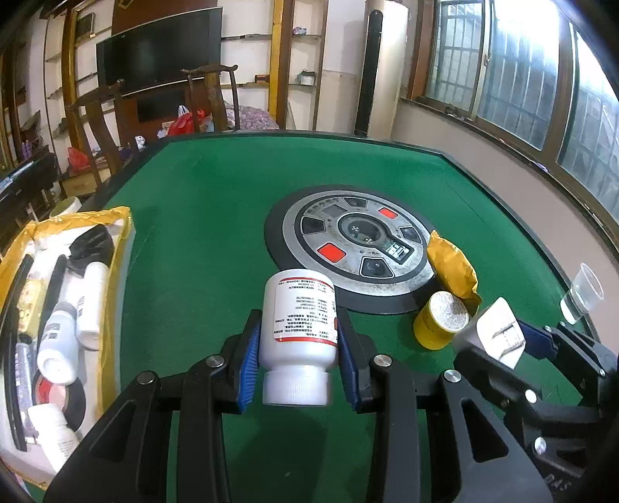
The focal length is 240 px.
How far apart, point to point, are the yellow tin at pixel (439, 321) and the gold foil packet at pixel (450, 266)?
2.2 inches
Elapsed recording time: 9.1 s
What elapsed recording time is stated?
9.1 s
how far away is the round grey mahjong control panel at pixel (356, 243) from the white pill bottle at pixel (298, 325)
6.5 inches
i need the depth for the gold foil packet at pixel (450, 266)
6.7 inches
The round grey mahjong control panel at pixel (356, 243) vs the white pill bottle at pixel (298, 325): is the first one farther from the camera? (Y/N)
Y
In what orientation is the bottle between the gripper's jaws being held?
The bottle is being held upside down, with its cap at the bottom.
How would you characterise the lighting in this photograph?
Bright daylight from the windows
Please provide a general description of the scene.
A black gripper holds a white bottle with a printed label over a green-topped table that has a round grey control panel in its middle. A box of assorted containers stands on the left, while a yellow container, a gold packet and a clear plastic cup are on the right. Wooden chairs, shelves and a large dark screen are visible in the background.
